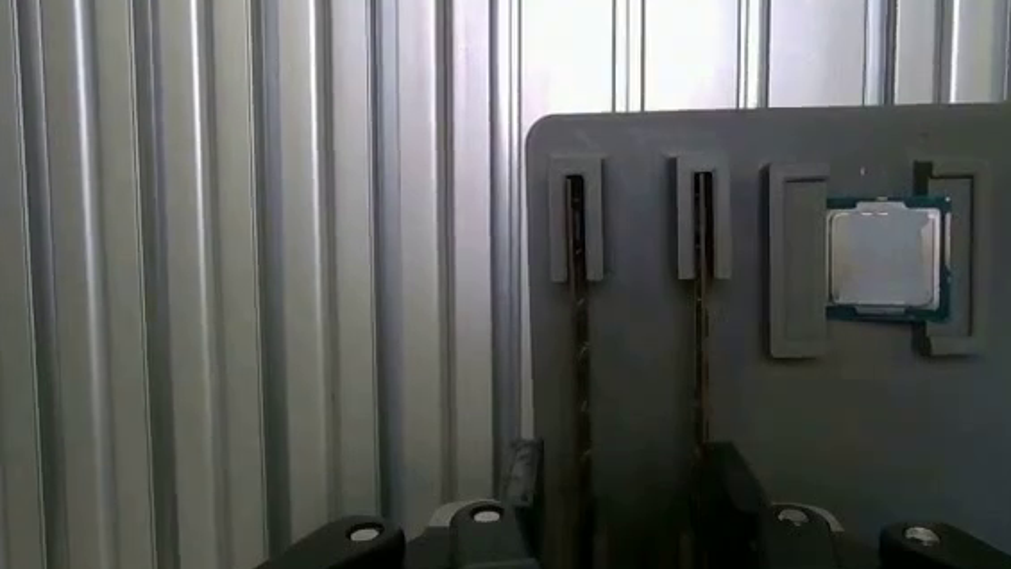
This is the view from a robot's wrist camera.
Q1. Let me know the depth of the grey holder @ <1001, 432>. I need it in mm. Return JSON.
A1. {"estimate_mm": 218}

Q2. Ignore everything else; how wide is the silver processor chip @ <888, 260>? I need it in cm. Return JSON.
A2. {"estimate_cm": 3.2}

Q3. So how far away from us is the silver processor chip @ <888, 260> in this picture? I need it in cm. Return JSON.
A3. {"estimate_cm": 20.7}

